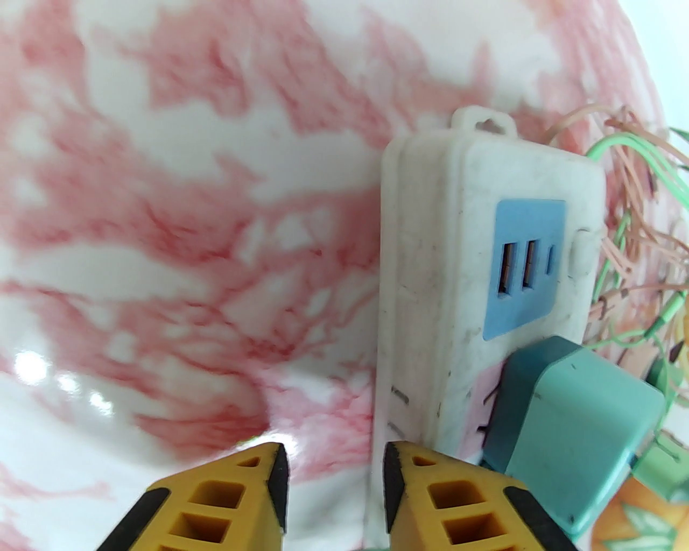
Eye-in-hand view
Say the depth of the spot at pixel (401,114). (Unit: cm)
8.8 centimeters

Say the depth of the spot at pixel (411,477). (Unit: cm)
7.0 centimeters

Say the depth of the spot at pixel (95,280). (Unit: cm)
6.7 centimeters

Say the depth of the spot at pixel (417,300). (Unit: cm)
7.9 centimeters

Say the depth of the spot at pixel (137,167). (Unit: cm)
6.5 centimeters

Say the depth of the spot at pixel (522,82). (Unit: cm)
10.5 centimeters

